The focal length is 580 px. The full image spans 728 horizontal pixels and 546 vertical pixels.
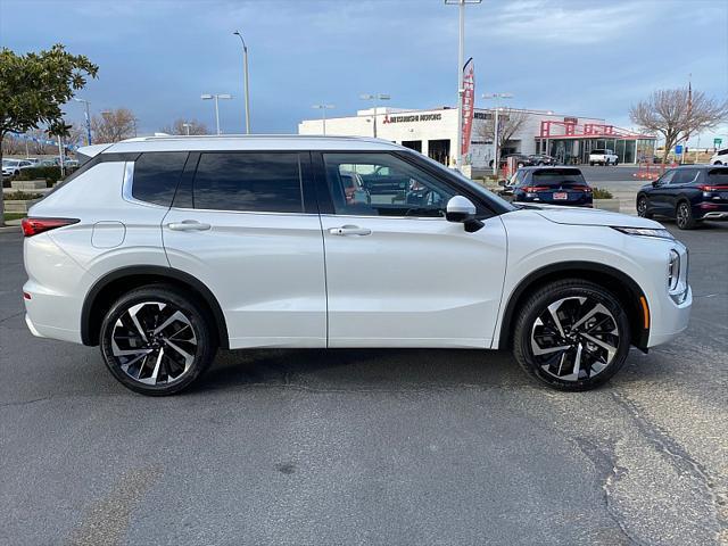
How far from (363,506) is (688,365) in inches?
136

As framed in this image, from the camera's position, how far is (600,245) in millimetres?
4137

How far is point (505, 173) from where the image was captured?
129 feet

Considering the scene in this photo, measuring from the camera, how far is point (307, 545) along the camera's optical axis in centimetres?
268

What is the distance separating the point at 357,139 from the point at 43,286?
258cm

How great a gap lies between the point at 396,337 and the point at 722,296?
557cm

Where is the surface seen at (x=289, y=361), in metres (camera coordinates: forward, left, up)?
(5.16, 0.66, -0.78)

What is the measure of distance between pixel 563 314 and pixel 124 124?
6919 cm

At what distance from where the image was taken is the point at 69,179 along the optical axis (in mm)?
4418

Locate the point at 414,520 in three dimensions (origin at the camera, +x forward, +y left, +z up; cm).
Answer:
(286, -25, -122)

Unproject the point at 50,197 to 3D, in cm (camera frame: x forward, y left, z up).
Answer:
(434, 233, 56)

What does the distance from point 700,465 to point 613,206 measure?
18.5 meters

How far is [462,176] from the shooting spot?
4.38 m

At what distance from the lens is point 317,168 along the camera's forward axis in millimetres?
4312

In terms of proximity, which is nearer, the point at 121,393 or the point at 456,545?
the point at 456,545

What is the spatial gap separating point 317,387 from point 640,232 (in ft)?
8.80

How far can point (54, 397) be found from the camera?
442cm

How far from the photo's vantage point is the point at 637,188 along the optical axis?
32.1m

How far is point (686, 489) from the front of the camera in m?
3.11

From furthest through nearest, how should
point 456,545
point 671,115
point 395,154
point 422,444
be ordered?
1. point 671,115
2. point 395,154
3. point 422,444
4. point 456,545

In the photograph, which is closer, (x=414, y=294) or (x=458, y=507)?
(x=458, y=507)

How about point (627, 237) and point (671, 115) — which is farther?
point (671, 115)

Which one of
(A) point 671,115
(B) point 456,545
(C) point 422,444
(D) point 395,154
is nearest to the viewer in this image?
(B) point 456,545
